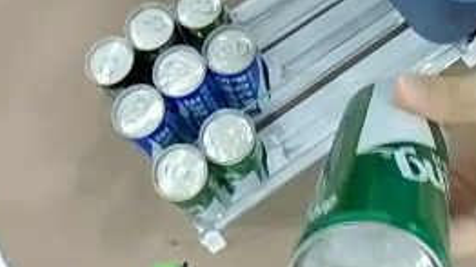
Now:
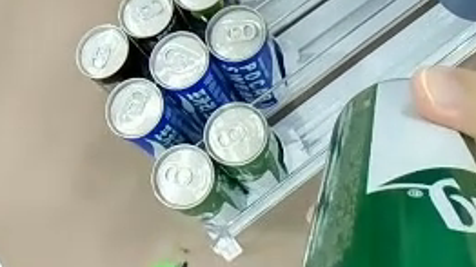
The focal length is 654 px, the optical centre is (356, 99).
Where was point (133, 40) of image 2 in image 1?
[137, 52]
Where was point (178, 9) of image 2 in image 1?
[178, 26]
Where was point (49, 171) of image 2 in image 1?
[51, 168]
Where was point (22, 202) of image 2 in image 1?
[25, 195]
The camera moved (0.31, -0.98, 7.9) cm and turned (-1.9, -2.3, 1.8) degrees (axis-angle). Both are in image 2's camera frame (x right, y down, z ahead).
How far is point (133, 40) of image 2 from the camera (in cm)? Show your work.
Match in image 1: (137, 52)
Lens distortion: too large to triangulate
Estimated depth: about 56.9 cm
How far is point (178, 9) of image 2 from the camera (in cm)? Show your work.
Match in image 1: (178, 26)
Lens distortion: too large to triangulate
Estimated depth: about 58.0 cm
